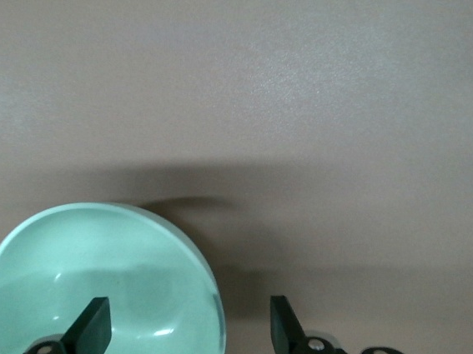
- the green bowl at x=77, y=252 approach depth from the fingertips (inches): 2.0
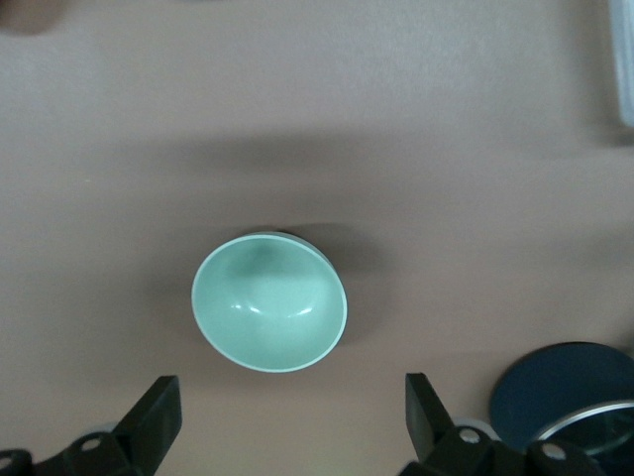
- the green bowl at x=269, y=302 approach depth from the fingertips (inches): 8.4
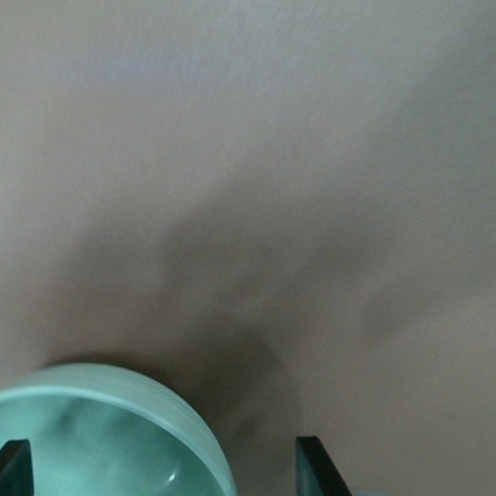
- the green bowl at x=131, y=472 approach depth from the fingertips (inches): 2.2
